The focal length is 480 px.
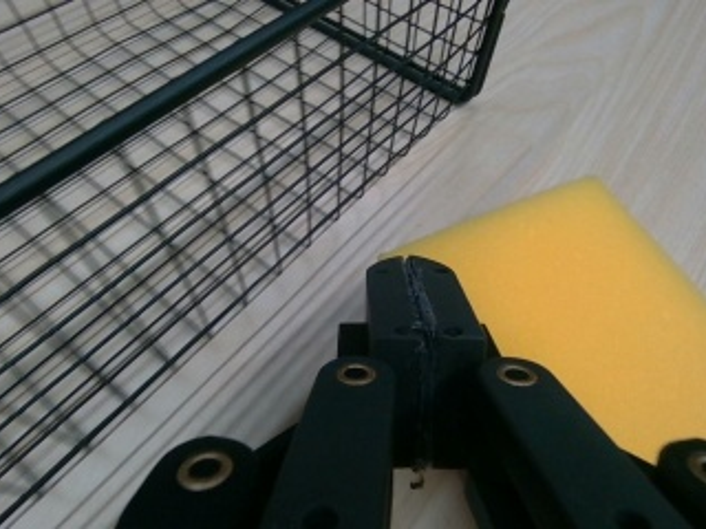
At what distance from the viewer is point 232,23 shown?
215mm

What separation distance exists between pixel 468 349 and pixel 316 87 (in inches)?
5.92

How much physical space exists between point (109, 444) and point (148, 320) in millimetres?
34

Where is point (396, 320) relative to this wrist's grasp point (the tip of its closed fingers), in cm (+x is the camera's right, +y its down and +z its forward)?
(-0.6, 0.3, -3.1)

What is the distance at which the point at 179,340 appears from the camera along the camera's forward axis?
0.136m

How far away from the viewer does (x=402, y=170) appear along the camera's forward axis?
17.3 centimetres

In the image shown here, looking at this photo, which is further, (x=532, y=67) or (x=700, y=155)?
(x=532, y=67)

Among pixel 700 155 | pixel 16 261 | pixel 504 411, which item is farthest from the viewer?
pixel 700 155

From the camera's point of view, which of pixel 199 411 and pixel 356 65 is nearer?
pixel 199 411

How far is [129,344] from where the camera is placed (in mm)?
132

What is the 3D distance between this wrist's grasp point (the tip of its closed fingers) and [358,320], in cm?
3.3

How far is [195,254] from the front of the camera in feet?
0.494

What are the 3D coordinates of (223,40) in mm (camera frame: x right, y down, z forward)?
(-56, -98, 209)

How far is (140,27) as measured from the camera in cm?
21.1

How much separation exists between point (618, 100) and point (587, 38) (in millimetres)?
43

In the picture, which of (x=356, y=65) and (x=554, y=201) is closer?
(x=554, y=201)

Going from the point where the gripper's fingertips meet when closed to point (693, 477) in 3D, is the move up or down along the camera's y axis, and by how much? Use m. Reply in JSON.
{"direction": "down", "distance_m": 0.018}

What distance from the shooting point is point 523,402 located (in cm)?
6.4

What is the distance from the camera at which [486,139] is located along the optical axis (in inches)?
7.20

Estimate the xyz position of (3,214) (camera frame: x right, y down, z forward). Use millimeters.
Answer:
(-45, -6, 61)

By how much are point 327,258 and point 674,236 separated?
0.120 m

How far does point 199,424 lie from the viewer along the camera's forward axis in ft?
0.408

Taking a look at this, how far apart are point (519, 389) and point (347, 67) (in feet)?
0.560

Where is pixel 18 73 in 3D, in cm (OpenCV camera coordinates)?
(-13.3, -7.6, 19.1)

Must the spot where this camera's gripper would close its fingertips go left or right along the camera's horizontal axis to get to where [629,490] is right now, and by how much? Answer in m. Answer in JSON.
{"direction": "right", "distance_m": 0.016}

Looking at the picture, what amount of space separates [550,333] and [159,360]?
106mm

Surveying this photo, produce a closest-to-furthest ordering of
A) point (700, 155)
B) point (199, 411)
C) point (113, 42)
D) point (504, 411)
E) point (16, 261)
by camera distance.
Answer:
point (504, 411) < point (199, 411) < point (16, 261) < point (700, 155) < point (113, 42)
